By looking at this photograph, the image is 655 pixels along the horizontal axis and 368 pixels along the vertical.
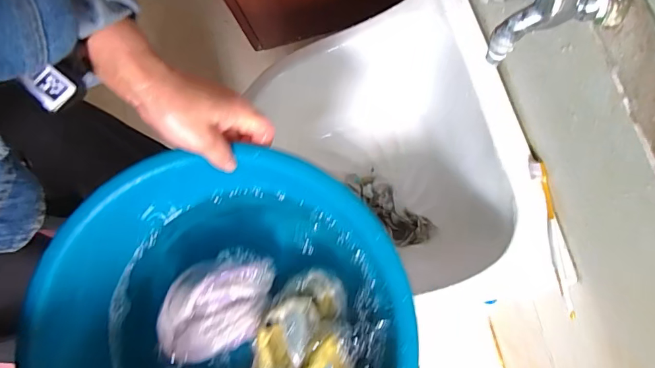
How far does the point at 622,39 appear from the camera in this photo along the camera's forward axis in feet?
0.975

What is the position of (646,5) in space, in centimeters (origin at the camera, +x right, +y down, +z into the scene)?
(21.0, -11.7, 26.7)

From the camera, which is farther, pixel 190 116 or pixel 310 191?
pixel 310 191

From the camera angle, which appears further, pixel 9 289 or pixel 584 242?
pixel 9 289

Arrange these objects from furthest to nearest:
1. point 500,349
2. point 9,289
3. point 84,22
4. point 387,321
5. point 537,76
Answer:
point 500,349 → point 9,289 → point 537,76 → point 387,321 → point 84,22

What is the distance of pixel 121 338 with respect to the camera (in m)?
0.468

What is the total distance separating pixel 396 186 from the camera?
2.729ft

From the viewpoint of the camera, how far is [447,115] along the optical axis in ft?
2.411

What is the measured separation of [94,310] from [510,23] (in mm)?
478

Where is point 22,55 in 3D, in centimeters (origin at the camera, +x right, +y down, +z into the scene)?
(-17.6, -7.4, 25.5)

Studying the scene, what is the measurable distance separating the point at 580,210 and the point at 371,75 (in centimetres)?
39.4

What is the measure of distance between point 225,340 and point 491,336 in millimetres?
774

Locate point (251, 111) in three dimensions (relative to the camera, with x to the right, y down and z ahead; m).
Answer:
(-0.066, -0.063, 0.375)

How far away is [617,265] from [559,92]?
0.571 feet

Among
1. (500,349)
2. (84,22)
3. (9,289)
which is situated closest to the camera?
(84,22)

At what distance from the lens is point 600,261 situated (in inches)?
16.31

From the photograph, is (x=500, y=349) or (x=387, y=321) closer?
(x=387, y=321)

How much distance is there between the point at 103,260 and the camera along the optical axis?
1.506ft

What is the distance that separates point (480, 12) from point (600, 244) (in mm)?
353

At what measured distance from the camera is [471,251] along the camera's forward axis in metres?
0.741

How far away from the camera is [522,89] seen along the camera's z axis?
0.489m

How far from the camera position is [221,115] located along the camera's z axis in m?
0.353

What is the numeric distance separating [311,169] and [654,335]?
0.332 m
